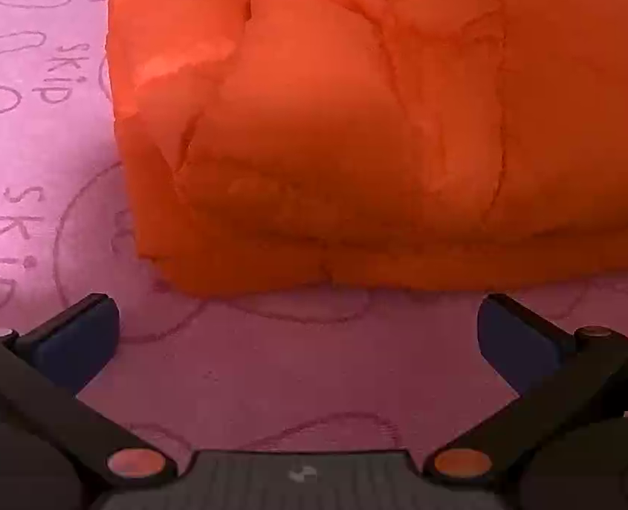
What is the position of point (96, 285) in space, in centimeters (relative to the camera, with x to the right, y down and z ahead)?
(-6.6, 1.1, 16.1)

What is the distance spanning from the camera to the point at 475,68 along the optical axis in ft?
0.418

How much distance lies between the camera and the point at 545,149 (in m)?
0.126

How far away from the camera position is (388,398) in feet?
0.499

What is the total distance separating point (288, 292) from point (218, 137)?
0.070 meters

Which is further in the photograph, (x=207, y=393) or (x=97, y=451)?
(x=207, y=393)

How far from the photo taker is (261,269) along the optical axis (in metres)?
0.151

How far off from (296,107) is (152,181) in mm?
56

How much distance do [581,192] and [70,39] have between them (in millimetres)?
241

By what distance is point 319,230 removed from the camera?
0.129 metres

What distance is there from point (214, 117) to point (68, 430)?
68 millimetres

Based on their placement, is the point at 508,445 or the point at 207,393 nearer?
the point at 508,445

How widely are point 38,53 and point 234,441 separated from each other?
20.8 centimetres

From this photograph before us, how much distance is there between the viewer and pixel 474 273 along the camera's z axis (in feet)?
0.520

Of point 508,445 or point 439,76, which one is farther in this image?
point 439,76

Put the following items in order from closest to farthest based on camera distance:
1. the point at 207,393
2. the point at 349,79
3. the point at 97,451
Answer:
1. the point at 97,451
2. the point at 349,79
3. the point at 207,393

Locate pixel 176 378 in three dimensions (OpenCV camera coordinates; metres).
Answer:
(-0.037, 0.034, 0.147)

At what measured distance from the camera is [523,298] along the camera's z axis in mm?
181

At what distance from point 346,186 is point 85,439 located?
2.92 inches

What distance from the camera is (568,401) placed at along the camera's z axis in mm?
76

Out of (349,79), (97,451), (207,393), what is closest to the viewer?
(97,451)

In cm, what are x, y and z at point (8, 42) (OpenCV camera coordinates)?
(-15.7, -10.3, 23.7)

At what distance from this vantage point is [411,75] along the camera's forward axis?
12.2cm
